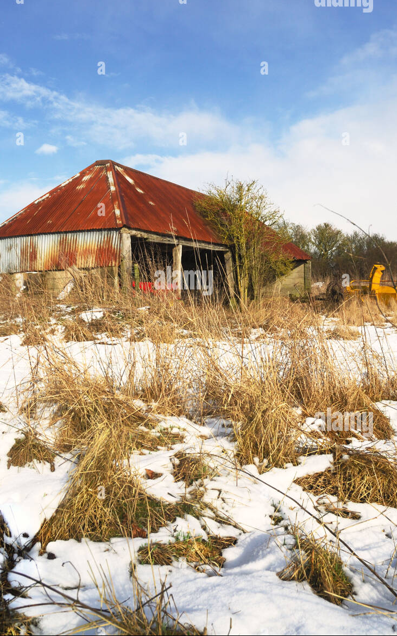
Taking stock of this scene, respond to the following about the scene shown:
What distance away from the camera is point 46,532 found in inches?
101

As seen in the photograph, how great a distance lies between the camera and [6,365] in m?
5.33

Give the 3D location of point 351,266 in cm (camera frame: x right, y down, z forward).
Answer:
(779, -264, 2204)

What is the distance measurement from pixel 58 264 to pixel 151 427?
1092 cm

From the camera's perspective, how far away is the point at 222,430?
386 centimetres

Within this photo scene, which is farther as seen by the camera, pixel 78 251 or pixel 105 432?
pixel 78 251

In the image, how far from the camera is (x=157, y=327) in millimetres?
4800

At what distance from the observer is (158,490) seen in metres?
2.94

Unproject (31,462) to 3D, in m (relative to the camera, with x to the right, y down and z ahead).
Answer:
(-1.27, 1.10, 3.25)

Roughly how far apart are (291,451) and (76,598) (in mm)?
1916

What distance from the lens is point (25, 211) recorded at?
1530cm

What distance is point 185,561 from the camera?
2380mm

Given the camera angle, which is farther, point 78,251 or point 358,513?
point 78,251

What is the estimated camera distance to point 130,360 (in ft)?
14.3

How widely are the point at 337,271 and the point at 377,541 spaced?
20.6 meters

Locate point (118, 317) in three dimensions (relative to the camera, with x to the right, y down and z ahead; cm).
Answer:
(-113, -1, 601)

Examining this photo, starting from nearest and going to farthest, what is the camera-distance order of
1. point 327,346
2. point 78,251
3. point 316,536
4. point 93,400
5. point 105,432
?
1. point 316,536
2. point 105,432
3. point 93,400
4. point 327,346
5. point 78,251

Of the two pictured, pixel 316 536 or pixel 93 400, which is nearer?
pixel 316 536

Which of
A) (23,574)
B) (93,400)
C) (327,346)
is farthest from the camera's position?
(327,346)

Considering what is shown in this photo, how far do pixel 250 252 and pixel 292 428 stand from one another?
1369cm

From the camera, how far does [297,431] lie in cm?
360

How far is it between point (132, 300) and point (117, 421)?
3.09 m
